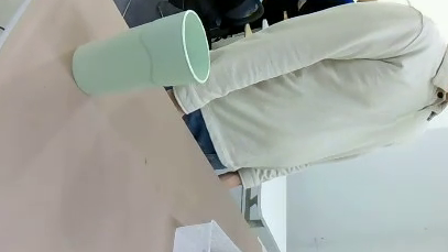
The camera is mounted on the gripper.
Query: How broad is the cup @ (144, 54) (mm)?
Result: 74 mm
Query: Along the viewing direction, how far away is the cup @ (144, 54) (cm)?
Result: 43.6 cm
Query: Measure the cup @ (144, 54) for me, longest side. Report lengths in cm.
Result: 17.5 cm
